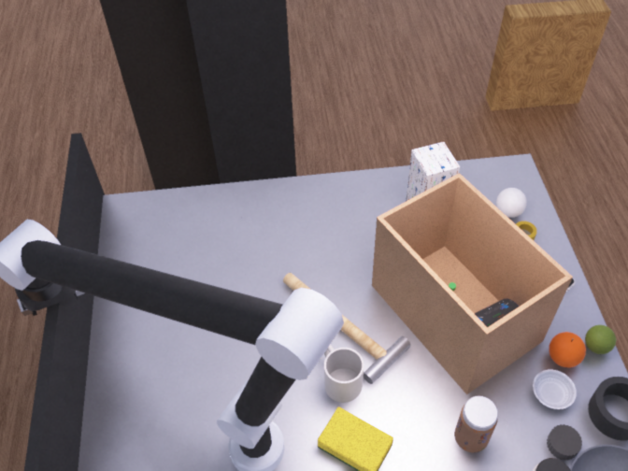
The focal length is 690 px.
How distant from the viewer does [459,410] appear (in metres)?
1.263

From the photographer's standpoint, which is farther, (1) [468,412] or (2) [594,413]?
(2) [594,413]

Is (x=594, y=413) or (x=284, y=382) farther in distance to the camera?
(x=594, y=413)

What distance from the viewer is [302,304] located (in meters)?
0.791

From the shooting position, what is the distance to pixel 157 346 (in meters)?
1.366

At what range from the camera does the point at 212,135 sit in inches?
89.01

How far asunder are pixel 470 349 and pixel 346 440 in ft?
0.874

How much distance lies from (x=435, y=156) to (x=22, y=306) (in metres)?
0.799

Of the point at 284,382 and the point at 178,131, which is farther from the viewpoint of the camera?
the point at 178,131

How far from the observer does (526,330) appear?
1.229 meters

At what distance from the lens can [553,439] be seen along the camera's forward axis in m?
1.201

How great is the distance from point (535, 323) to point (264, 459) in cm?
53.3

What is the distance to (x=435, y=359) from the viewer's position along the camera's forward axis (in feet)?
4.366

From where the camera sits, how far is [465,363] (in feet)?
4.026

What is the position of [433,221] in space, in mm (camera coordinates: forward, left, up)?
(1392, -240, 27)

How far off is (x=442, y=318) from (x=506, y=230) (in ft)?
0.682

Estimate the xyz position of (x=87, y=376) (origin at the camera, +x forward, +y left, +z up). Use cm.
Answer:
(133.0, 42.4, -26.4)
